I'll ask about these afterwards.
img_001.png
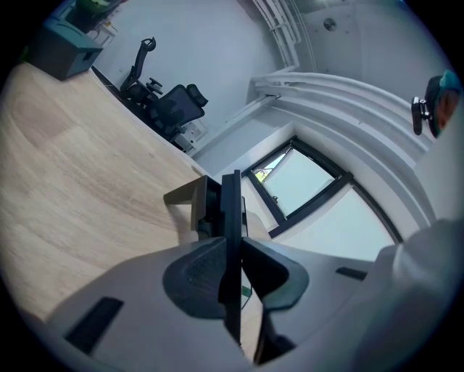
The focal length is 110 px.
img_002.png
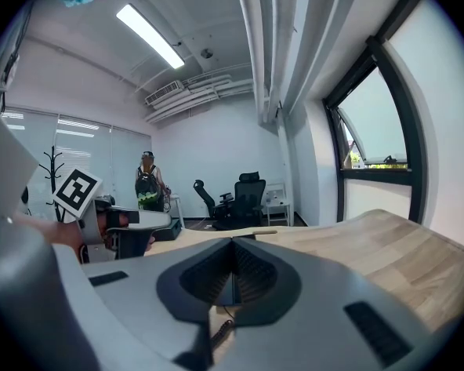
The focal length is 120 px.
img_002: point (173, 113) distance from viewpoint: 2.264 m
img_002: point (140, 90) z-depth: 1.930 m
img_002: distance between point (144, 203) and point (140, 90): 2.769 m
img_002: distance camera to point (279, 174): 2.162 m
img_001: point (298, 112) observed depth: 1.204 m
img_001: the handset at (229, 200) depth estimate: 0.110 m
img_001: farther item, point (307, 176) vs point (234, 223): point (307, 176)
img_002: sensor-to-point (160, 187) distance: 1.584 m
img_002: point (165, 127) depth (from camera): 2.623 m
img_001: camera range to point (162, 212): 0.148 m
